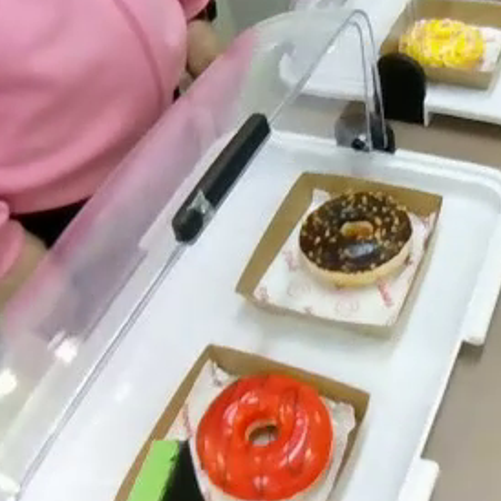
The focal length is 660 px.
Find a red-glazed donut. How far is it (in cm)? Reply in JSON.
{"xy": [249, 469], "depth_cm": 40.6}
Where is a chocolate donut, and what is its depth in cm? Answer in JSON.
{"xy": [355, 236], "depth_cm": 53.3}
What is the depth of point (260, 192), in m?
0.618
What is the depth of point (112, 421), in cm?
47.9
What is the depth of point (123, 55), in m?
0.594
